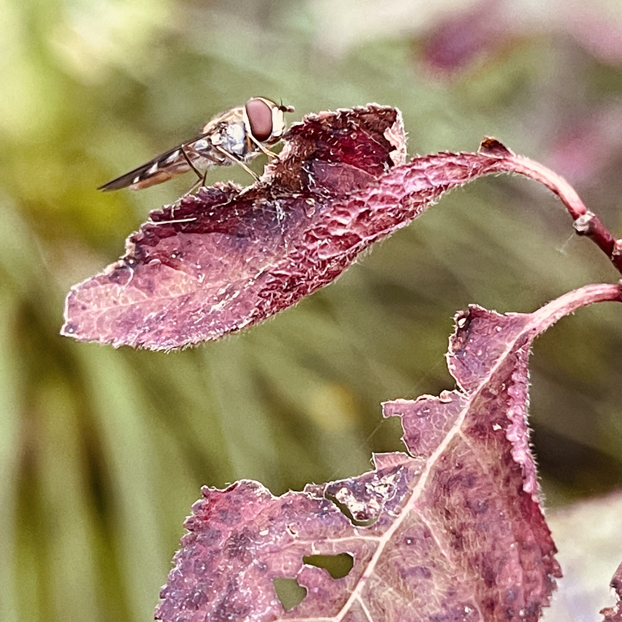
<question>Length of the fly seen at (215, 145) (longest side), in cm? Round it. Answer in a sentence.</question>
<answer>In real life, the fly seen at (215, 145) is about 1 centimetre long.</answer>
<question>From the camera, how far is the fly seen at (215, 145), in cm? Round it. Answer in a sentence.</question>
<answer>From the viewpoint of this photo, the fly seen at (215, 145) is 5 centimetres away.</answer>
